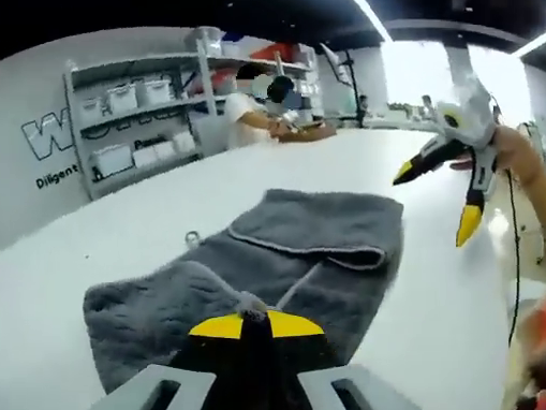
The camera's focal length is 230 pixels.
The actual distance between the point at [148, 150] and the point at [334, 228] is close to 2.35 m.
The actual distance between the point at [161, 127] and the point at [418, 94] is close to 5.18 m.
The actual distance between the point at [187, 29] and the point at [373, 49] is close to 4.18 m.
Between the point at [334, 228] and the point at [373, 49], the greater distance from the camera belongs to the point at [373, 49].
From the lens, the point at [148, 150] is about 2.09 m away.
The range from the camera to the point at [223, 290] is 0.22 m.
